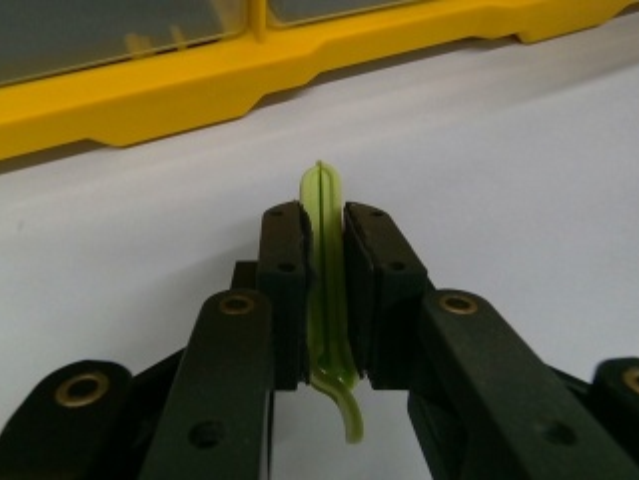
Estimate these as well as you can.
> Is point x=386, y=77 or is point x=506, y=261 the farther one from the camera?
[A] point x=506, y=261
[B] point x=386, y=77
[B] point x=386, y=77
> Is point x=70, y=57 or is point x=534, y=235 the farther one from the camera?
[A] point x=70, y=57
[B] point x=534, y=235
[B] point x=534, y=235
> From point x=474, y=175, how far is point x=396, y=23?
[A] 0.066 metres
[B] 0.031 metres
[A] 0.066 metres
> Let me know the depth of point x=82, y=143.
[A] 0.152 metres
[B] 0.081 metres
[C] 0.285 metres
[A] 0.152 metres
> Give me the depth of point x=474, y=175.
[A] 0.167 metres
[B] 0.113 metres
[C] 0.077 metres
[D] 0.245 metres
[A] 0.167 metres
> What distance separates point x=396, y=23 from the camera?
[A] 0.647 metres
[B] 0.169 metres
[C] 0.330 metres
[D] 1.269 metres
[B] 0.169 metres
